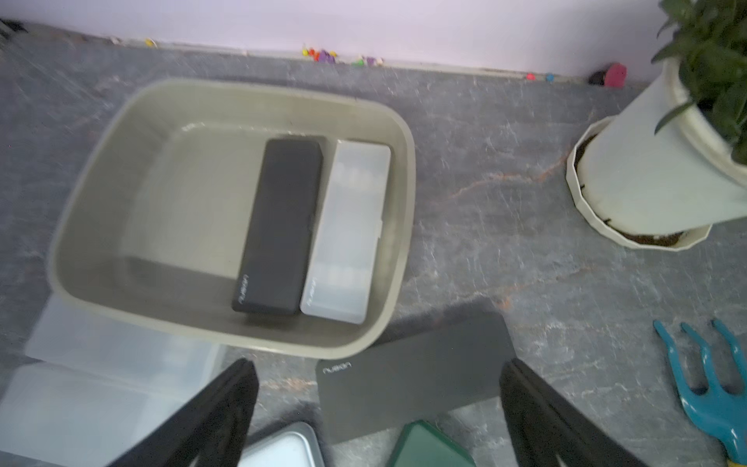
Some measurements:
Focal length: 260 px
Question: What is the green case located at (424, 448)'s position relative to the fingertips, in the tool frame?
Answer: 4.4 cm to the right / 18.5 cm down / 6.7 cm forward.

